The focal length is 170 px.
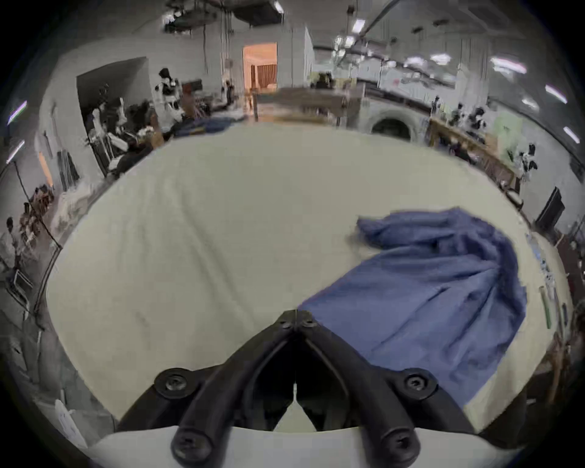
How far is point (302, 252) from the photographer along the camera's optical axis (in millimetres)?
233

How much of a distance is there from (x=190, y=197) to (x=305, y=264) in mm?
259

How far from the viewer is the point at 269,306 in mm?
182

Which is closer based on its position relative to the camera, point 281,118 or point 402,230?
point 402,230

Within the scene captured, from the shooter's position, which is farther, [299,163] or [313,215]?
[299,163]

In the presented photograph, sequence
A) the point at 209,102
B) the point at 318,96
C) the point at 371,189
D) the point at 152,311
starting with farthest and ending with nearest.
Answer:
1. the point at 209,102
2. the point at 318,96
3. the point at 371,189
4. the point at 152,311

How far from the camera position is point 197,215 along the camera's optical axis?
0.887ft

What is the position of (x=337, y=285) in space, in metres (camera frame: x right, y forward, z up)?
(0.053, 0.196, -0.061)

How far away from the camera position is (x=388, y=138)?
2.300 feet

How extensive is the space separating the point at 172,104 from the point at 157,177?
132.77 inches

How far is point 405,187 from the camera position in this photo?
0.370 metres

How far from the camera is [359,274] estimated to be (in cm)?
20.6

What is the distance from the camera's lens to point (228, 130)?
59.7 cm

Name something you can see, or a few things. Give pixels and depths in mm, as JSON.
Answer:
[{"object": "blue short-sleeved shirt", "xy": [427, 300], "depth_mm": 173}]

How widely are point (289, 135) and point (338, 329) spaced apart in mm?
617

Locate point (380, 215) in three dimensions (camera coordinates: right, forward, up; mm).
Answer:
(160, 290, 34)

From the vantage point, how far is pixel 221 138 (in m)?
0.535

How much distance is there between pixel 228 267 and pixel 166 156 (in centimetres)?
52.2
